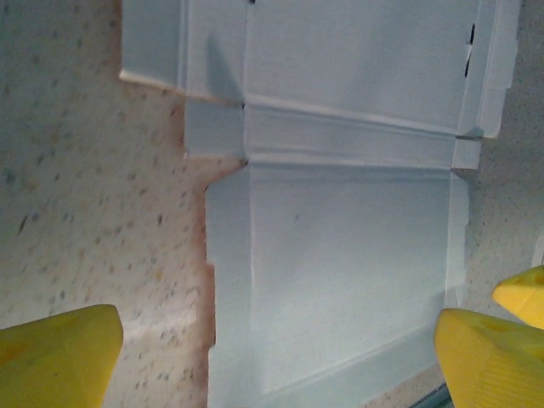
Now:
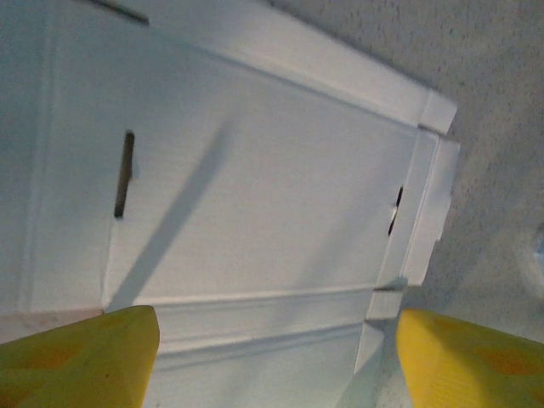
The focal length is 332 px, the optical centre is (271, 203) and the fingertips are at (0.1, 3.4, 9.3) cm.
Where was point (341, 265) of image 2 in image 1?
[428, 101]
